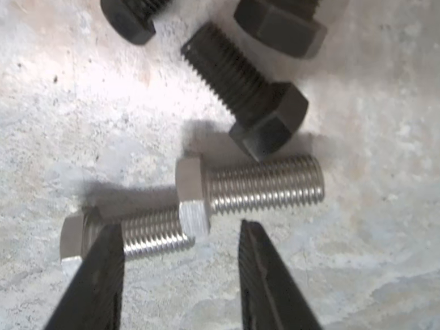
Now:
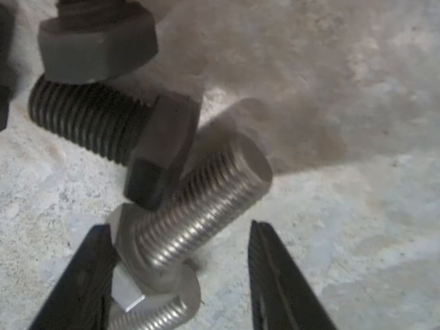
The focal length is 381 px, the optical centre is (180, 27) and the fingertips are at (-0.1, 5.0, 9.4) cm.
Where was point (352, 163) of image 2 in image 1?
[359, 186]
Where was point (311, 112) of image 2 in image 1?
[357, 142]
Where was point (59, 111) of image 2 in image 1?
[211, 57]
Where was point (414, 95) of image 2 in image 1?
[424, 160]
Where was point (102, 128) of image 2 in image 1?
[236, 87]
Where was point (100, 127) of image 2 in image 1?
[236, 85]
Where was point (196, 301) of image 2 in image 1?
[193, 241]
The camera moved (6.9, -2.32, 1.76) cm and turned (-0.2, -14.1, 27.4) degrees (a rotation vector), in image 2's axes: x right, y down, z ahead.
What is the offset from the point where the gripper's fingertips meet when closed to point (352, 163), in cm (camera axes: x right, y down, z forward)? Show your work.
Match in image 1: (359, 186)
Lens distortion: small
With the camera's turn undone = (359, 186) rotated by (0.2, 14.1, -27.4) degrees = (556, 71)
Disparity in x = 556 - 352 = 204 px
Pixels from centre = 556 - 180 = 376 px
Depth = (focal length * move right - pixels from centre * move ahead) / disparity = (381 * 6.9 - 376 * 1.76) / 204 = (2628.9 - 661.76) / 204 = 1967.14 / 204 = 9.6 cm
Right of the camera ~ 4.4 cm
Down from the camera ~ 3.2 cm
Offset = (right, down, depth) - fingertips = (4.4, 3.2, 9.6) - (-0.1, 5.0, 9.4) = (4.5, -1.8, 0.2) cm
Would closing now pinch that exact spot? maybe
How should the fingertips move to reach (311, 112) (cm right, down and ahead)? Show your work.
Match in image 1: (357, 142)
Lens distortion: small
With the camera's turn undone = (357, 142) rotated by (0.2, 14.1, -27.4) degrees = (527, 25)
Disparity in x = 527 - 311 = 216 px
Pixels from centre = 527 - 180 = 347 px
Depth = (focal length * move right - pixels from centre * move ahead) / disparity = (381 * 6.9 - 347 * 1.76) / 216 = (2628.9 - 610.72) / 216 = 2018.18 / 216 = 9.3 cm
Right of the camera ~ 3.2 cm
Down from the camera ~ 1.9 cm
Offset = (right, down, depth) - fingertips = (3.2, 1.9, 9.3) - (-0.1, 5.0, 9.4) = (3.3, -3.1, -0.1) cm
Would closing now pinch that exact spot? no
